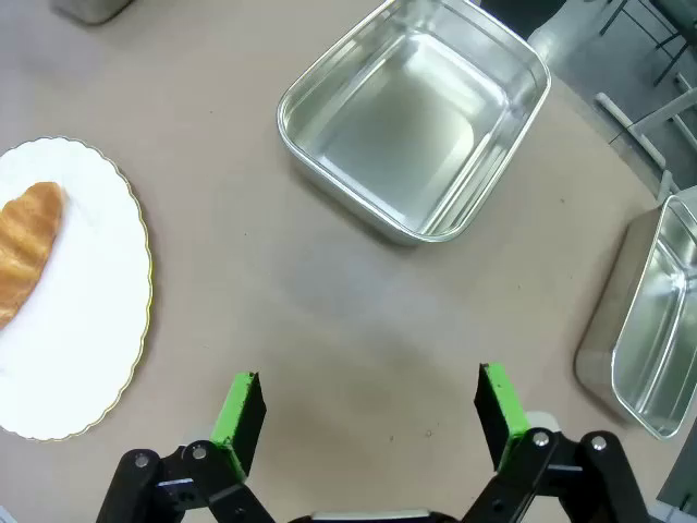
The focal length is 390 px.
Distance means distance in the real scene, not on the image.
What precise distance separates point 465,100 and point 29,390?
1.288 ft

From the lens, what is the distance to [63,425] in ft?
0.661

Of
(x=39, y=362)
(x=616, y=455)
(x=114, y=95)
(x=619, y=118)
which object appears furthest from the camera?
(x=619, y=118)

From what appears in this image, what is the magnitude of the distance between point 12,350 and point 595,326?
43.6 centimetres

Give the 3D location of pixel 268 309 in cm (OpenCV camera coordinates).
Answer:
(-5.2, 2.6, 24.7)

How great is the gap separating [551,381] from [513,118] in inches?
7.90

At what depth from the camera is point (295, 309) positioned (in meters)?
0.249

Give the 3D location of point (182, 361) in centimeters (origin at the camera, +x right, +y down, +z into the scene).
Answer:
(-10.8, 5.9, 23.5)

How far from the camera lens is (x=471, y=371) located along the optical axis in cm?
25.8

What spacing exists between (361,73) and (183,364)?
23.5cm

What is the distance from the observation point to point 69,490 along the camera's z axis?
0.209m

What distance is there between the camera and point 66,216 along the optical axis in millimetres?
224

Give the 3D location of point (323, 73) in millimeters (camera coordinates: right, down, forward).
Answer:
(-16, -121, 222)

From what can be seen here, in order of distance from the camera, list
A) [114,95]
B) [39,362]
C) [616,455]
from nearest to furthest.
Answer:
[616,455], [39,362], [114,95]

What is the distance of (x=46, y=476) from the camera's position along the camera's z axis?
0.207 m

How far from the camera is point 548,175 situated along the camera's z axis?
0.286 m

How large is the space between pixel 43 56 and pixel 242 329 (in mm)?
322

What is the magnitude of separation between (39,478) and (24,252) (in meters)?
0.177

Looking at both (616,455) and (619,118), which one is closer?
(616,455)

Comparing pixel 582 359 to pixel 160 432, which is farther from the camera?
pixel 582 359

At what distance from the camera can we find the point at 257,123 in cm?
26.1

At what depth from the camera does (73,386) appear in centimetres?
20.9
